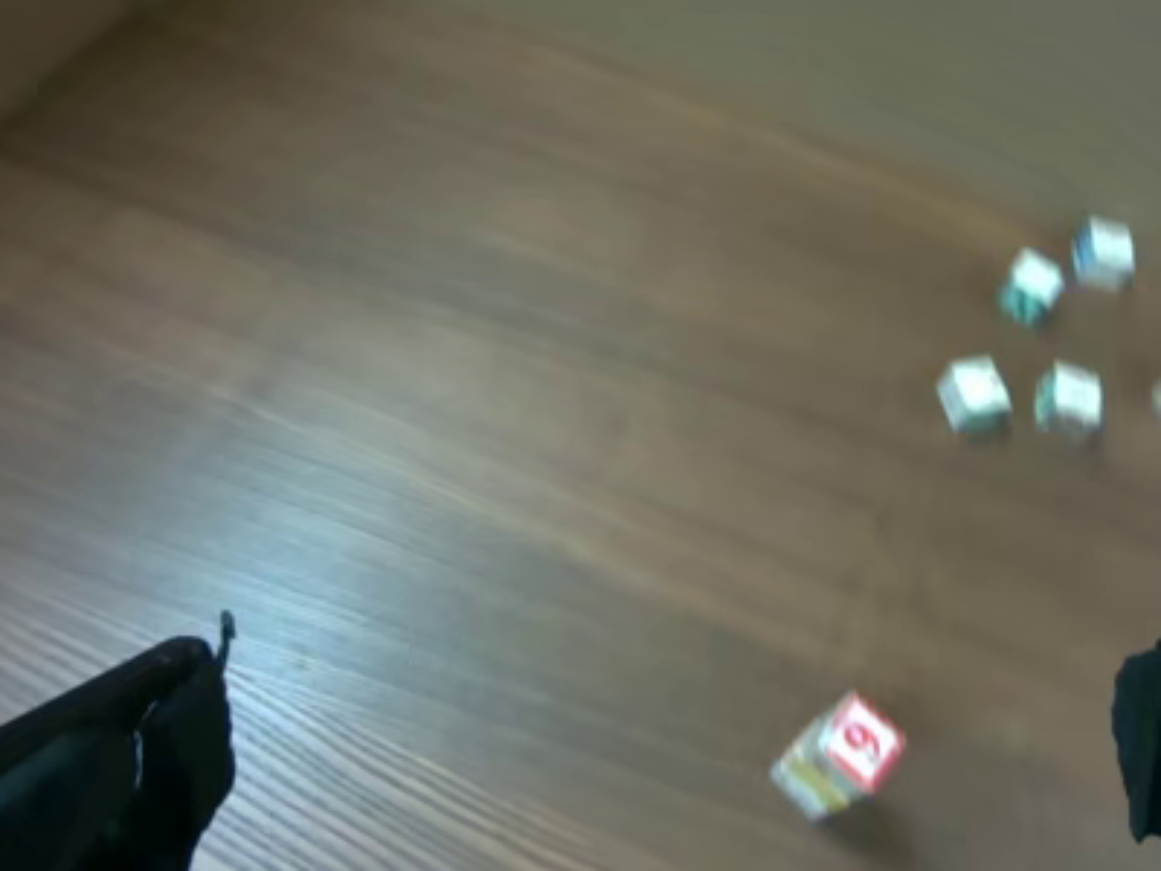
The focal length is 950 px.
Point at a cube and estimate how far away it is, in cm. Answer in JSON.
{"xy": [840, 759], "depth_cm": 40.0}
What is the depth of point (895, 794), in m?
0.481
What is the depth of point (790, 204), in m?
0.693
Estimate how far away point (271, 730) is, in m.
0.455
